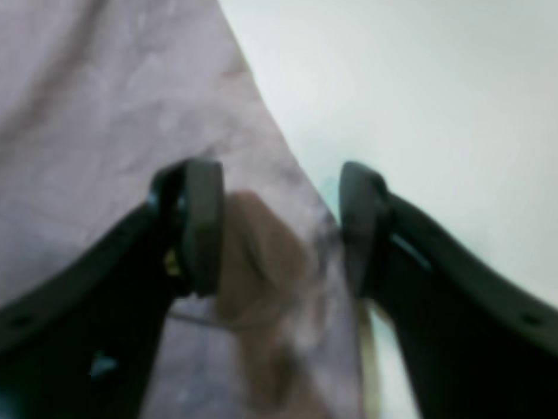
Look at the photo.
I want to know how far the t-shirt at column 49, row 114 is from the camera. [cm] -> Around 15.3 centimetres.
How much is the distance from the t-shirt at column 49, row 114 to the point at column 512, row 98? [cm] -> roughly 19.7 centimetres
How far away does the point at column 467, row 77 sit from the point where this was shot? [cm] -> About 11.9 centimetres from the camera.
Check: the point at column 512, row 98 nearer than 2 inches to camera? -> No.
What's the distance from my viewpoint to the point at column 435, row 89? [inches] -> It's roughly 4.8 inches from the lens.
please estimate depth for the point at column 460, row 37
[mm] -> Close to 121 millimetres.
